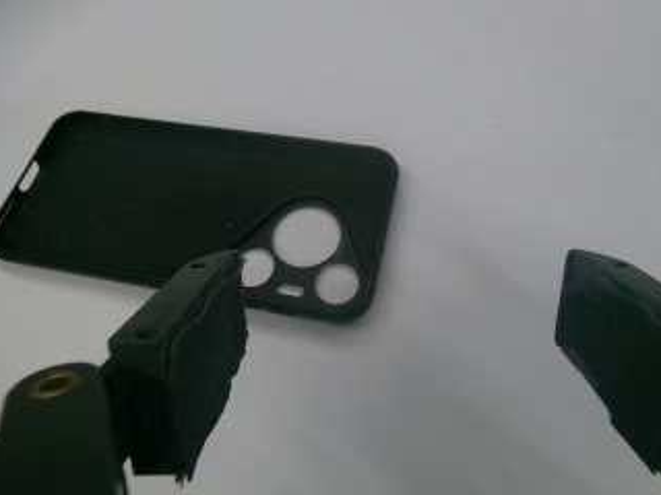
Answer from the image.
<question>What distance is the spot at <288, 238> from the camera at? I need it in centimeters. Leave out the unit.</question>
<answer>19.0</answer>
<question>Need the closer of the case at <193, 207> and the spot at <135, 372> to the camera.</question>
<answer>spot at <135, 372></answer>
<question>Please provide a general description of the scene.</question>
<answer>A black phone case with camera cutouts lies on a plain, pale surface. Two dark gripper fingers with rough, worn edges extend into the view from the lower left and the right.</answer>
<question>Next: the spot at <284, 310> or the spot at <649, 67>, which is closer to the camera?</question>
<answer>spot at <284, 310></answer>
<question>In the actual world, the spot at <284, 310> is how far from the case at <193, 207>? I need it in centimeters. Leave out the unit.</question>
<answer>6.4</answer>
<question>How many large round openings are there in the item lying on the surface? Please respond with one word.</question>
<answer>Three</answer>
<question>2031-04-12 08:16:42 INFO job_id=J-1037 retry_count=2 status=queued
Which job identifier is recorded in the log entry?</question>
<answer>J-1037</answer>
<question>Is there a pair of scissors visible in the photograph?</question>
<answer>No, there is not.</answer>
